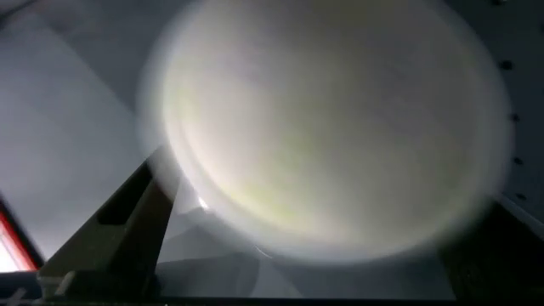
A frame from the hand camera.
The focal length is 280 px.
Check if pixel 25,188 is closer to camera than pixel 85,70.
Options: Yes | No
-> Yes
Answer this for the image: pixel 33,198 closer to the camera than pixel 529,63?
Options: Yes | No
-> No
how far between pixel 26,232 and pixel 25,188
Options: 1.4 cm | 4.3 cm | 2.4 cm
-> 4.3 cm
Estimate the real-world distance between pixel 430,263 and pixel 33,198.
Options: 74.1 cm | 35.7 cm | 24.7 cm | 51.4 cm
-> 35.7 cm
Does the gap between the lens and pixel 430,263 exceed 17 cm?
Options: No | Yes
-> Yes
